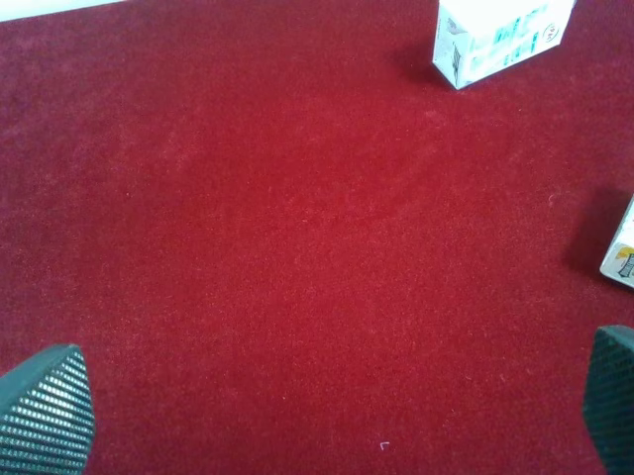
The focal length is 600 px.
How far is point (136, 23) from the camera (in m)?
0.59
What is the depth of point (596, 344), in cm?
11.6
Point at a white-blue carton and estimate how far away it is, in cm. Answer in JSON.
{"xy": [500, 36], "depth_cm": 48.6}
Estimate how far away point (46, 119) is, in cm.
52.5
